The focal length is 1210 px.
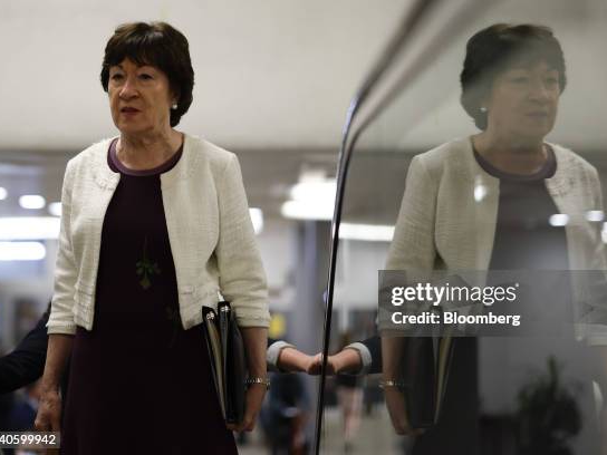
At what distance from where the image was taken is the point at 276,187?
122 inches

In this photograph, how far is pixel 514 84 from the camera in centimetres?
240

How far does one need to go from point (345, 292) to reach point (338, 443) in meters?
0.36

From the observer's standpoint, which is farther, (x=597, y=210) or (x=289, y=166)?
(x=289, y=166)

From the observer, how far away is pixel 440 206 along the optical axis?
2.53 m

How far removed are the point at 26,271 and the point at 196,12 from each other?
790mm

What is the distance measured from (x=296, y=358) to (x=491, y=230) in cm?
80

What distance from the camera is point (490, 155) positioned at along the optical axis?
244 cm

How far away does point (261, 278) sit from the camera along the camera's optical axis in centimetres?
280

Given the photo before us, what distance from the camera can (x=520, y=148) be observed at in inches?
95.3

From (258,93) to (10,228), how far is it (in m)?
0.73

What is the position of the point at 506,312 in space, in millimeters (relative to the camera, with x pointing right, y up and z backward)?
(416, -175, -2488)

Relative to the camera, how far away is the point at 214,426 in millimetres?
2784

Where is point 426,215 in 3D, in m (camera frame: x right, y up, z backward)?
(0.26, 0.02, -2.57)

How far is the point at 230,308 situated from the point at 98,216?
36cm

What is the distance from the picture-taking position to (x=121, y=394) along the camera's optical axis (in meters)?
2.77

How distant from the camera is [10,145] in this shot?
3.18 metres

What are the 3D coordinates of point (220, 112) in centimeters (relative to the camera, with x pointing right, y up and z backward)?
(-21, 29, -305)

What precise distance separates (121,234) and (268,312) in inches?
15.1

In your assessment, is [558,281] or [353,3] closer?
[558,281]
